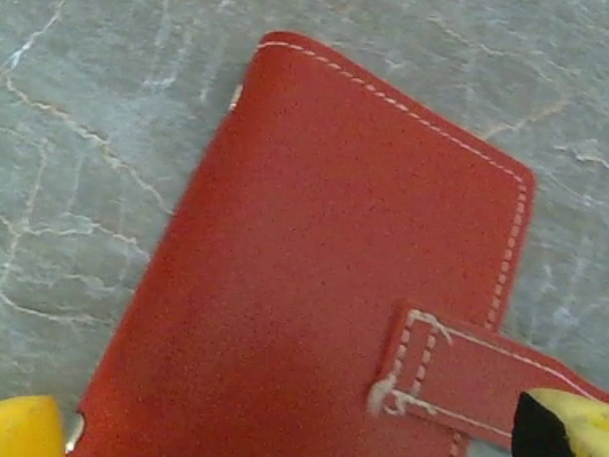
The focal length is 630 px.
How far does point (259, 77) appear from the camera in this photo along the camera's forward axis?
0.129 metres

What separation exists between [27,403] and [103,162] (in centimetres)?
5.7

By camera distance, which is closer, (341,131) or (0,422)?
(0,422)

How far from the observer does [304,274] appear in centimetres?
12.4

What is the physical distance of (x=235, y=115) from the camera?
0.127 metres

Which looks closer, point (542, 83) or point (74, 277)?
point (74, 277)

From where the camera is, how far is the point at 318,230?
0.126 metres

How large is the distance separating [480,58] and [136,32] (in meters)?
0.088

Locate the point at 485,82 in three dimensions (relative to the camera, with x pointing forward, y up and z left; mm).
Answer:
(164, 38, -47)

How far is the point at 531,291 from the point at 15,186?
122mm

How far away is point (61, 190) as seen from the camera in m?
0.126

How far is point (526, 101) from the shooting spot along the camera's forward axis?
0.167 m

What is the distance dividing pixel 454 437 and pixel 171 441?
0.193 feet

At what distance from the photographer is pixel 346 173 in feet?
0.426

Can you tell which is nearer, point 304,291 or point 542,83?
point 304,291

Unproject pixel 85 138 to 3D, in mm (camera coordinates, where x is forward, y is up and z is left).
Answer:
(129, 19, 46)

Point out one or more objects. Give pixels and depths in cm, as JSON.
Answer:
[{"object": "red wallet", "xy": [315, 337], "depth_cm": 12.4}]

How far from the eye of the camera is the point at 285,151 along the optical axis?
0.412 feet
